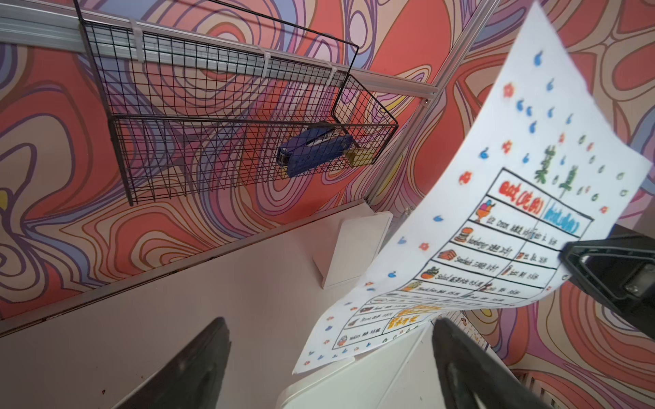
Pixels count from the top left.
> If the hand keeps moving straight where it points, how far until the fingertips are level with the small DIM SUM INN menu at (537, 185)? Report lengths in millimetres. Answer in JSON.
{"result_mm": 61}
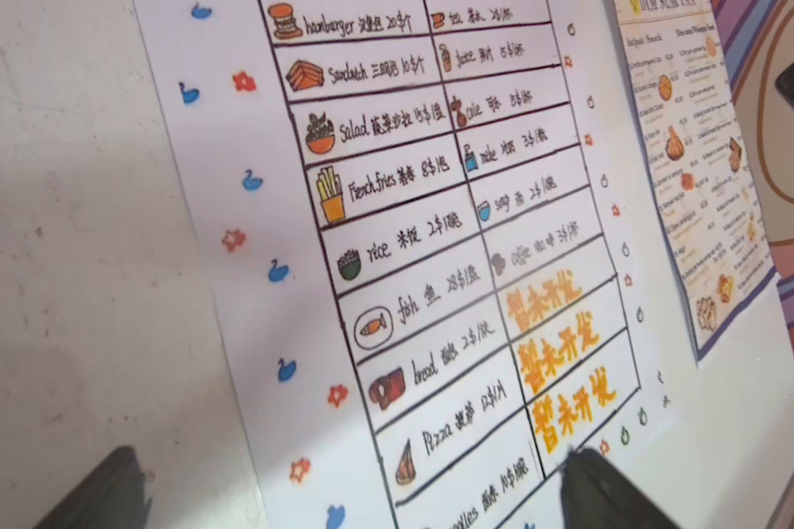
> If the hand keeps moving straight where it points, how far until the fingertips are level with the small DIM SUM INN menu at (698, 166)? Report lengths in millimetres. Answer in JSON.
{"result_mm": 215}
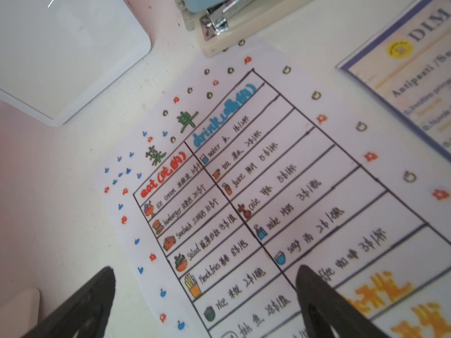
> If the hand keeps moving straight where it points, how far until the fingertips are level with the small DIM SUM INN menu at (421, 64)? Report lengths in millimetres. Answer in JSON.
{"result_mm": 72}
